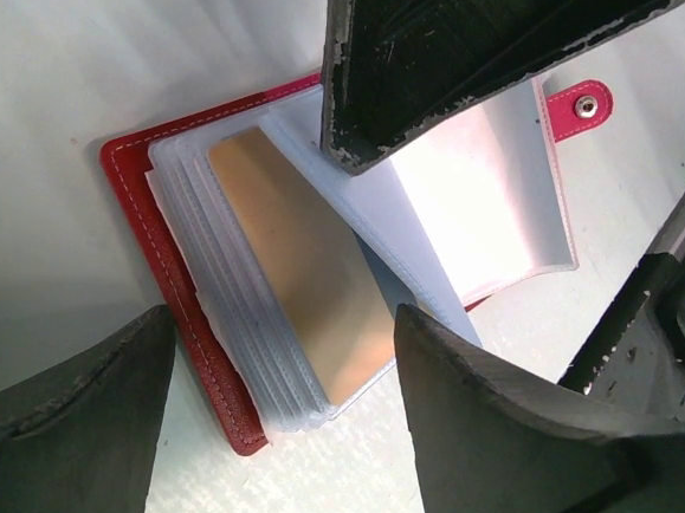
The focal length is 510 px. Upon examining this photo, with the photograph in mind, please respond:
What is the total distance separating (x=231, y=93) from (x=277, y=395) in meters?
0.096

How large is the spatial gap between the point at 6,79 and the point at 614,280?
27.5 centimetres

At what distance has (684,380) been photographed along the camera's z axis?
0.965ft

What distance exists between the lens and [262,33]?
168mm

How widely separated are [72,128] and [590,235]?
0.768ft

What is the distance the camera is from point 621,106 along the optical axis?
0.277 metres

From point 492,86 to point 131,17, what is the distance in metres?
0.107

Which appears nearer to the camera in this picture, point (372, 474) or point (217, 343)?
point (217, 343)

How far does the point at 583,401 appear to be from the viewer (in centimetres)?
8.3

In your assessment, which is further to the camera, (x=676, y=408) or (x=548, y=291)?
(x=676, y=408)

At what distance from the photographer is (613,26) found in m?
0.094

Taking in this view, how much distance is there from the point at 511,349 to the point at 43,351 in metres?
0.184

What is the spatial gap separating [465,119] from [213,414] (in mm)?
130

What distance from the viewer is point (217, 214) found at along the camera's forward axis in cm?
13.7

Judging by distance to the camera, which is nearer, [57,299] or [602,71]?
[57,299]

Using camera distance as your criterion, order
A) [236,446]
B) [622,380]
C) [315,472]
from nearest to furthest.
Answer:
1. [236,446]
2. [315,472]
3. [622,380]

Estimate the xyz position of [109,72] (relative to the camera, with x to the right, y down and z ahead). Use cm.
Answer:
(-6.8, -5.4, 14.1)

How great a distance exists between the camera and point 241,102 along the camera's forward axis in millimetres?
161

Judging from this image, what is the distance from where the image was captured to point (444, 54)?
11.1 cm

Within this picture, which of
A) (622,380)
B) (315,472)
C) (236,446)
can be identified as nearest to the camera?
(236,446)

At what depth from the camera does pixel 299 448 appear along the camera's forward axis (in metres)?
0.172

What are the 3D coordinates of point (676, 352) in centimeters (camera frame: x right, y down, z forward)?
(17.8, 5.2, 29.2)

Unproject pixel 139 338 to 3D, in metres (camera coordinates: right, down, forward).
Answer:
(-0.046, 0.019, 0.110)
